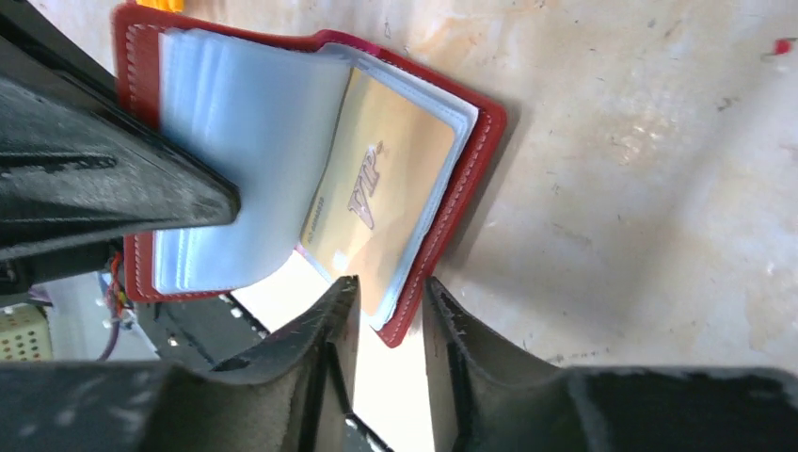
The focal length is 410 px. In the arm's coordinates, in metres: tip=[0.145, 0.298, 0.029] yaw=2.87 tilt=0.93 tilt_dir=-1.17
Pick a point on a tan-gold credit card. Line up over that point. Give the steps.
Tan-gold credit card: pixel (391, 145)
Where the gripper would land: (396, 281)
Error right in the picture ≈ -0.004 m
Error up in the picture ≈ 0.050 m
Picture right, in the arm's axes = (cos(yaw), sin(yaw)) = (cos(2.87), sin(2.87)) = (-0.963, 0.268)
Picture up, in the arm's axes = (-sin(yaw), cos(yaw)) = (-0.268, -0.963)
Move = error right · picture right + error up · picture up = -0.004 · (-0.963, 0.268) + 0.050 · (-0.268, -0.963) = (-0.010, -0.049) m
Goal = tip + move = (0.145, 0.298) + (-0.010, -0.049) = (0.135, 0.249) m
Length of the move = √((-0.010)² + (-0.049)²) = 0.050 m
Lined up already (within 0.02 m)? 0.050 ≥ 0.02, so no
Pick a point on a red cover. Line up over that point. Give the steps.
Red cover: pixel (139, 21)
Where the gripper would land: (396, 281)
Error right in the picture ≈ -0.030 m
Error up in the picture ≈ 0.080 m
Picture right, in the arm's axes = (cos(yaw), sin(yaw)) = (cos(2.87), sin(2.87)) = (-0.963, 0.268)
Picture up, in the arm's axes = (-sin(yaw), cos(yaw)) = (-0.268, -0.963)
Move = error right · picture right + error up · picture up = -0.030 · (-0.963, 0.268) + 0.080 · (-0.268, -0.963) = (0.007, -0.085) m
Goal = tip + move = (0.145, 0.298) + (0.007, -0.085) = (0.152, 0.213) m
Length of the move = √(0.007² + (-0.085)²) = 0.085 m
Lined up already (within 0.02 m)? 0.085 ≥ 0.02, so no
